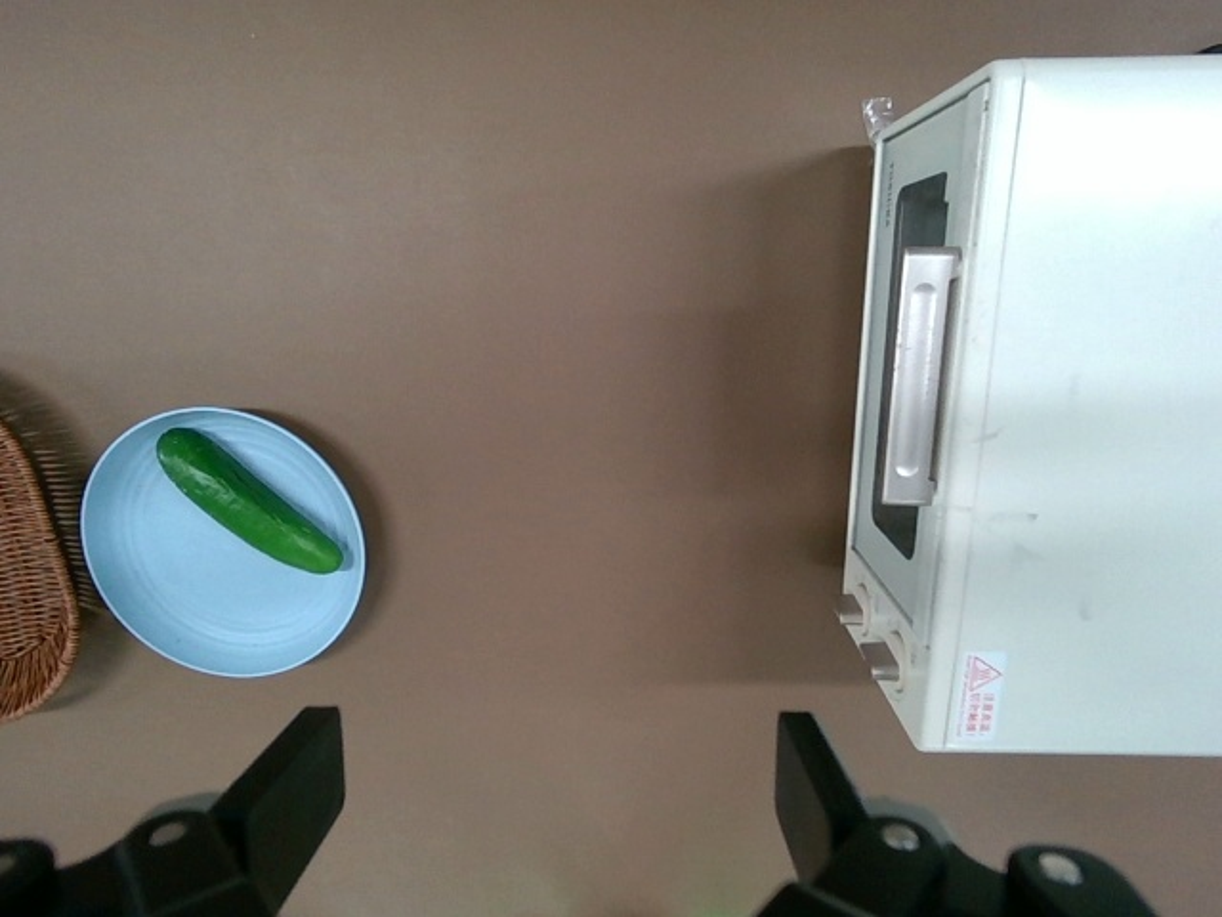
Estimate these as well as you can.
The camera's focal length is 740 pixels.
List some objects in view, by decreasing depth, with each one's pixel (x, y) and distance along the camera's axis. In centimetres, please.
- light blue plate: [205, 600]; 60.6 cm
- brown wicker basket: [39, 598]; 59.2 cm
- green cucumber: [207, 474]; 54.6 cm
- white toaster oven: [1035, 532]; 37.5 cm

